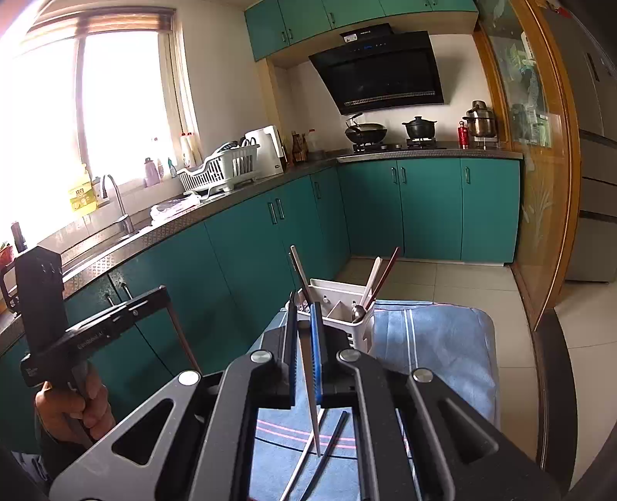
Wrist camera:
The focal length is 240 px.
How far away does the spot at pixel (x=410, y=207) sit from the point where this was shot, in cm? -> Its depth is about 144.7 centimetres.
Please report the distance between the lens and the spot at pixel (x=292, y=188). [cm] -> 116.0 centimetres, roughly.
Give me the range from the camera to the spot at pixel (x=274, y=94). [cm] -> It's 162.6 centimetres away.
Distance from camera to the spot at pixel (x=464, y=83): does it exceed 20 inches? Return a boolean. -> True
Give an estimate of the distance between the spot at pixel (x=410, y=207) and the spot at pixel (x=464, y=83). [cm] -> Looks like 118.9 centimetres.
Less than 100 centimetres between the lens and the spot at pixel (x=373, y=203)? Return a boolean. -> False
